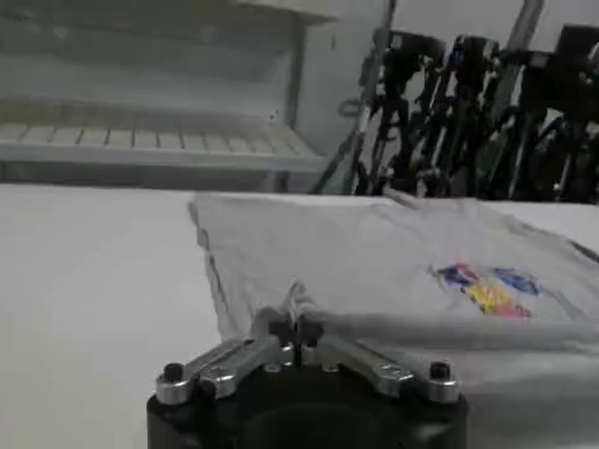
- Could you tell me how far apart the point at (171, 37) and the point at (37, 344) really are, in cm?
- 107 cm.
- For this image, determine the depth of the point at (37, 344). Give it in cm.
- 29 cm.
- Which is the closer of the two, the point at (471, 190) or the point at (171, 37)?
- The point at (171, 37).
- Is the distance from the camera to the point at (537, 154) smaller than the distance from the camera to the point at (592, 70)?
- No.
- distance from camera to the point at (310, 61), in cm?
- 130 cm.
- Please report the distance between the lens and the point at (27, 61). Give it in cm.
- 104 cm.
